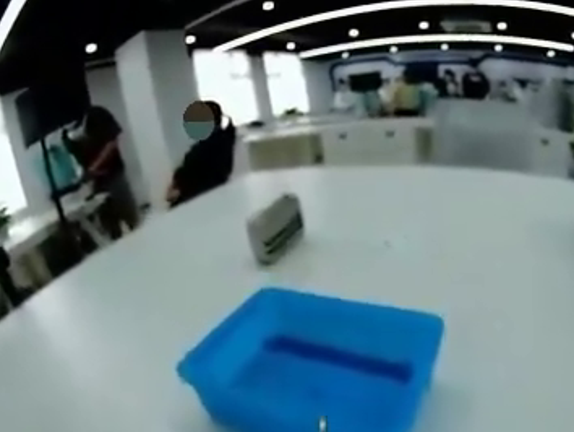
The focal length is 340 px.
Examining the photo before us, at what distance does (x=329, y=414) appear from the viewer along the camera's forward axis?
21.9cm

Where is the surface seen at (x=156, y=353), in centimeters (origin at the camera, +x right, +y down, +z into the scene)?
(-14.7, 14.2, 33.6)

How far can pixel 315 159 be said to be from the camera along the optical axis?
153.46 inches

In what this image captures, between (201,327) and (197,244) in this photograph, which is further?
(197,244)

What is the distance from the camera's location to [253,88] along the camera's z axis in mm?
5858

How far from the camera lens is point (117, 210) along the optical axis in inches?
94.40

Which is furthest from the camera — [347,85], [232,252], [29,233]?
[347,85]

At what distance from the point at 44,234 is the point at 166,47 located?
112.10 inches

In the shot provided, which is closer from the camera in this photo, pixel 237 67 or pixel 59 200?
pixel 59 200

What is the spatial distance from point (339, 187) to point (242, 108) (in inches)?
207.00

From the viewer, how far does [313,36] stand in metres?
5.518

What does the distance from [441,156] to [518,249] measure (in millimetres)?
1097

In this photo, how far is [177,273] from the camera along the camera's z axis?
52.7cm

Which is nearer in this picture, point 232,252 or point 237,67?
point 232,252

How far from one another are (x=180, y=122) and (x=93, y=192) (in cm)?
204.0

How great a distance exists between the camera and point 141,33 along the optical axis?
10.903 feet

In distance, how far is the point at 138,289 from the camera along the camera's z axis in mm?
501

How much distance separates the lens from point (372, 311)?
0.840 ft

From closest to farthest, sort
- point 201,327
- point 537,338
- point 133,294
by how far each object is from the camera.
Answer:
point 537,338 → point 201,327 → point 133,294

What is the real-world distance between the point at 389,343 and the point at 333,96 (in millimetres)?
6085

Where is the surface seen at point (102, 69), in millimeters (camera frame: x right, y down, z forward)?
(-2524, -2168, 3976)

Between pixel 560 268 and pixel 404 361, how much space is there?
0.902 feet

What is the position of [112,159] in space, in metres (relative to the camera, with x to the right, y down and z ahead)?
(-1.266, -0.467, 2.279)
